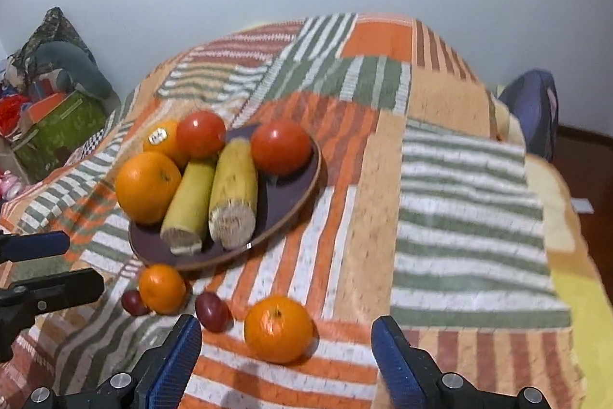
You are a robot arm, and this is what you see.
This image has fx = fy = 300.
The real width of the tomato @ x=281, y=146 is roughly 0.049 m.
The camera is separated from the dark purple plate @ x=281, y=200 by 0.225 m.
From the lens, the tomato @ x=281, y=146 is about 0.224 m away.
